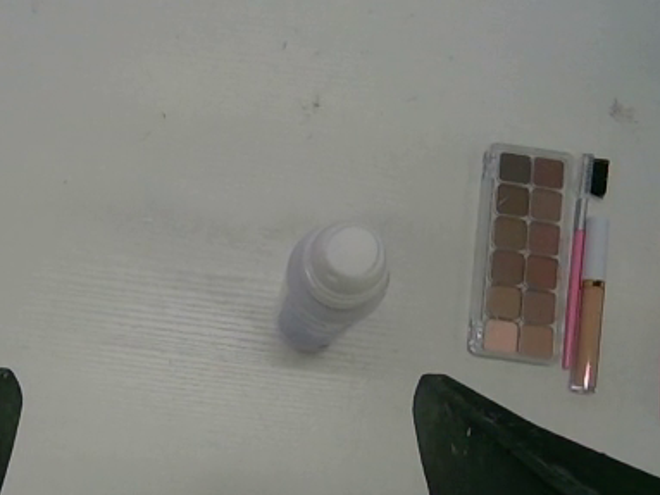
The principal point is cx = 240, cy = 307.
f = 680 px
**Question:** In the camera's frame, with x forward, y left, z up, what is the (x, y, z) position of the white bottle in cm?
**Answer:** 24.6, -3.6, 1.1

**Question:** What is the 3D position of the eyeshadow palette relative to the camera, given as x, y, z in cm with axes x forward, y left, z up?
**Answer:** 41.0, -17.6, 7.5

